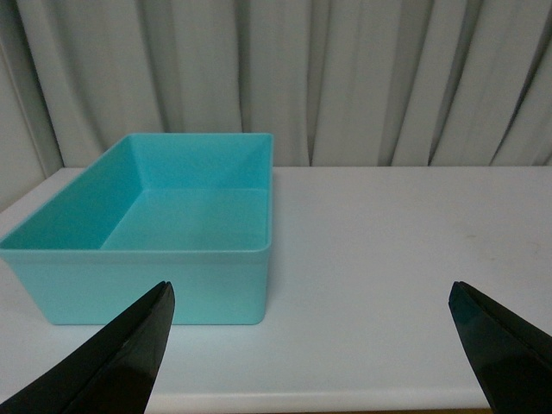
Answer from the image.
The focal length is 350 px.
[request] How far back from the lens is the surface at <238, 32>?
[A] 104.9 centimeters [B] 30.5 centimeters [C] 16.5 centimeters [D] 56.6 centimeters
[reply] D
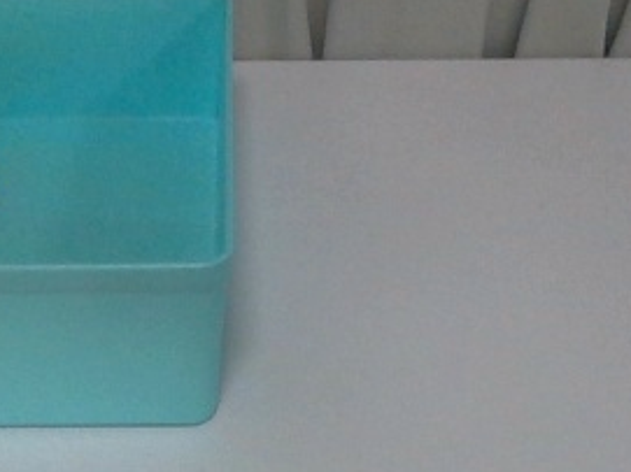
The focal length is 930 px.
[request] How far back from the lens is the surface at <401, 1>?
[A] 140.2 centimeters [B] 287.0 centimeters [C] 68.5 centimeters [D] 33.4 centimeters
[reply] C
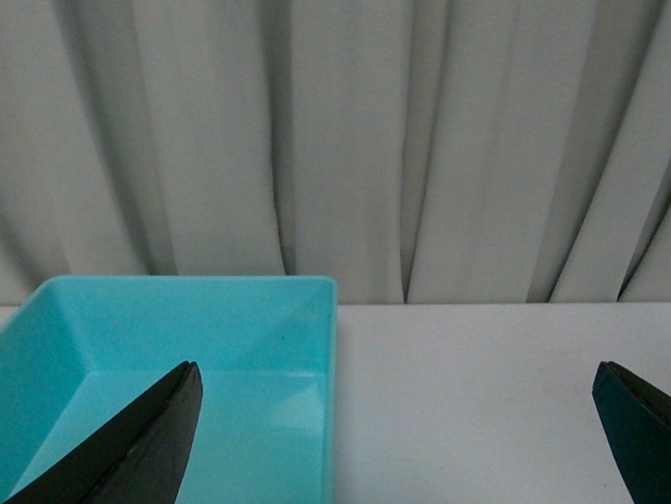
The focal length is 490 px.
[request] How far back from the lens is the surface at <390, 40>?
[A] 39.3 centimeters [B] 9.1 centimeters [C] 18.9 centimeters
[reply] A
